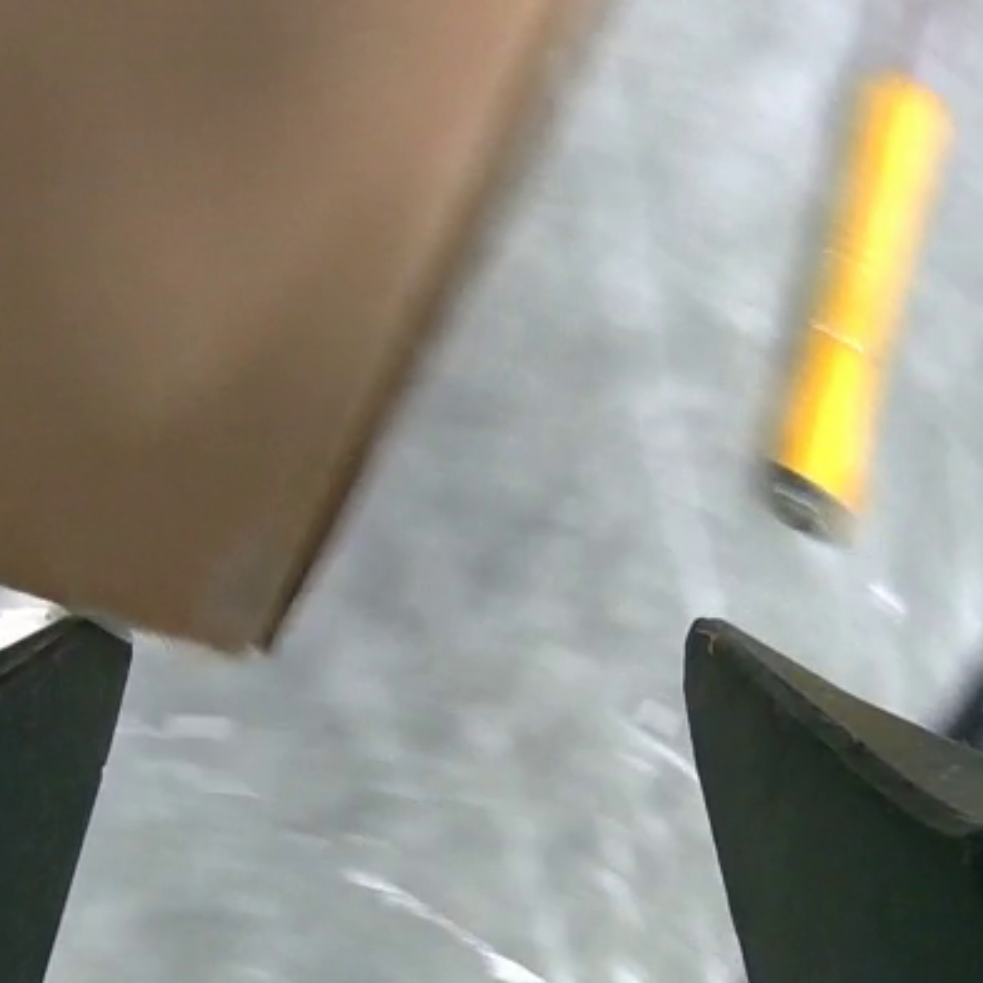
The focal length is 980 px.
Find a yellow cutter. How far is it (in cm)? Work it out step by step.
Position in the image: (856, 288)
Opposite edges: (805, 529), (933, 5)
Size in the image = √((933 - 805)² + (529 - 5)²) = 539 px
Actual size ≈ 15.2 cm
Distance from the camera = focal length · actual size / size in the image = 980 · 15.2 / 539 = 27.6 cm
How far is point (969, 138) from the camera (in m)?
0.296
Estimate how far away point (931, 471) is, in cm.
33.4
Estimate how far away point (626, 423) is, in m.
0.256
